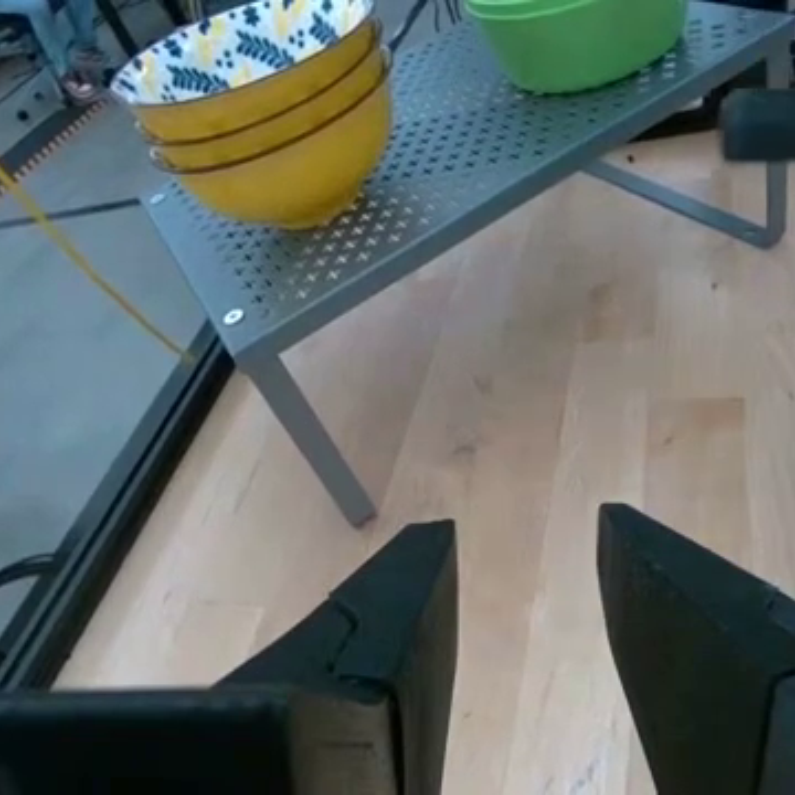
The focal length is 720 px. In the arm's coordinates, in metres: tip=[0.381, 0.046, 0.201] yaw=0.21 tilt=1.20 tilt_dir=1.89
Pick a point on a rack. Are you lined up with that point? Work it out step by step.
Rack: pixel (469, 186)
Spot straight below the gripper: below the picture
Gap right in the picture ≈ -0.017 m
Gap up in the picture ≈ 0.242 m
Picture right, in the arm's axes = (cos(yaw), sin(yaw)) = (cos(0.21), sin(0.21)) = (0.978, 0.208)
Picture up, in the arm's axes = (-sin(yaw), cos(yaw)) = (-0.208, 0.978)
Move = gap right × picture right + gap up × picture up = -0.017 × (0.978, 0.208) + 0.242 × (-0.208, 0.978) = (-0.067, 0.233) m
New position = tip + move = (0.381, 0.046) + (-0.067, 0.233) = (0.314, 0.279) m
Distance to move = √((-0.067)² + 0.233²) = 0.242 m
Lined up (within 0.02 m)? 0.242 ≥ 0.02, so no
